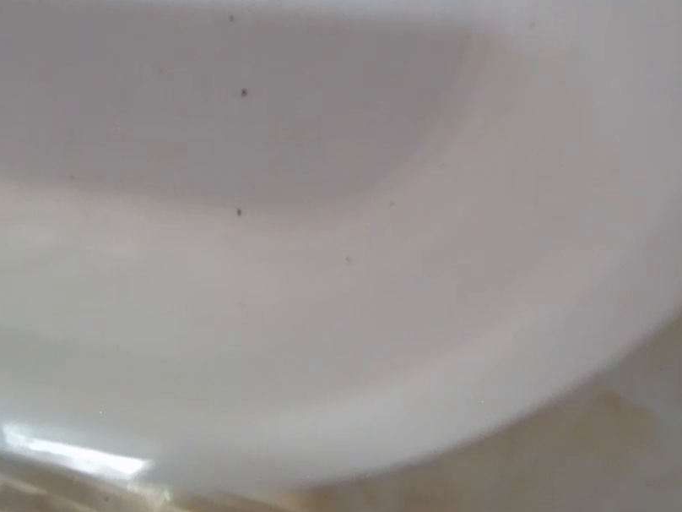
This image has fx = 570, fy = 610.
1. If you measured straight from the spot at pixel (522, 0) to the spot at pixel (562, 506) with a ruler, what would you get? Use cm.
8.3 centimetres.
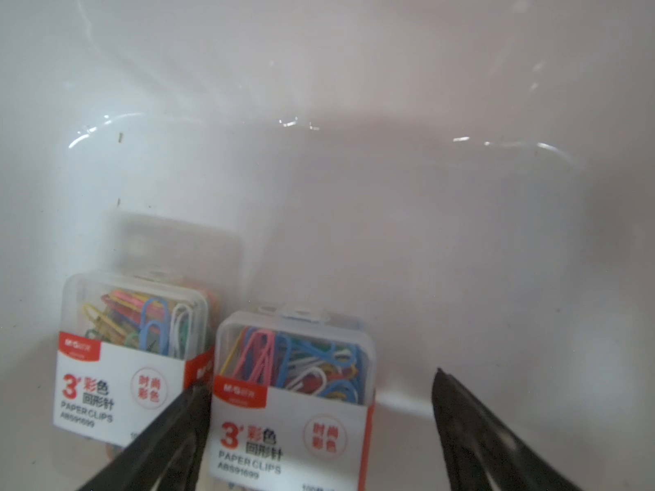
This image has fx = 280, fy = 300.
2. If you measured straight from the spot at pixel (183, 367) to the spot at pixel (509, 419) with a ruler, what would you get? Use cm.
12.2 centimetres.
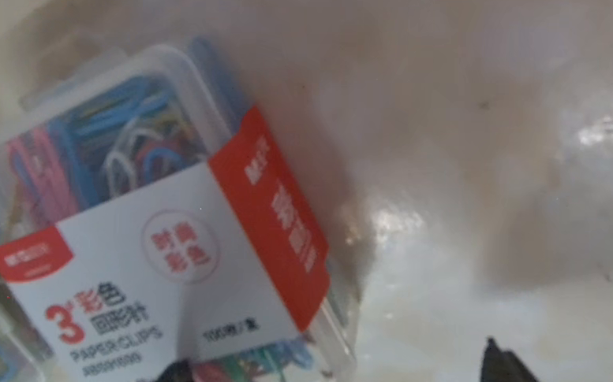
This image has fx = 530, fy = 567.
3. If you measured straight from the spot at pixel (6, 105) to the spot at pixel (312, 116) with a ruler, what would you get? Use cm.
6.9 centimetres.
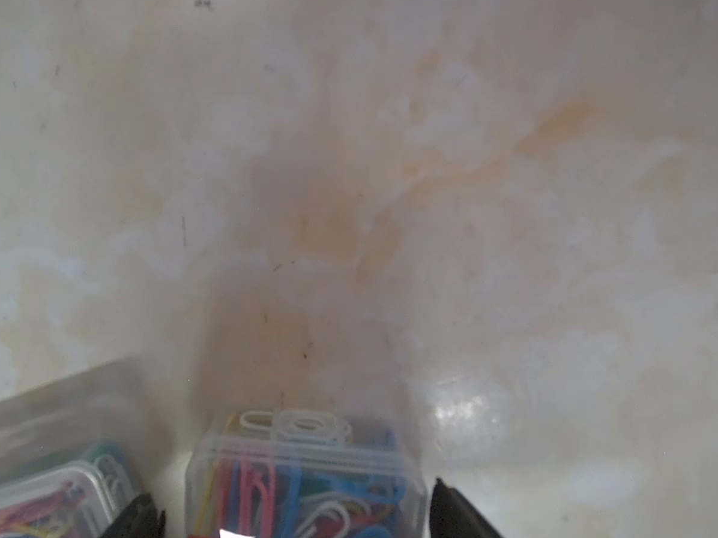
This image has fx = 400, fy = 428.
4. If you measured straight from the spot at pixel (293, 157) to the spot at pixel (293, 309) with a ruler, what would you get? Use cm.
3.5 centimetres.
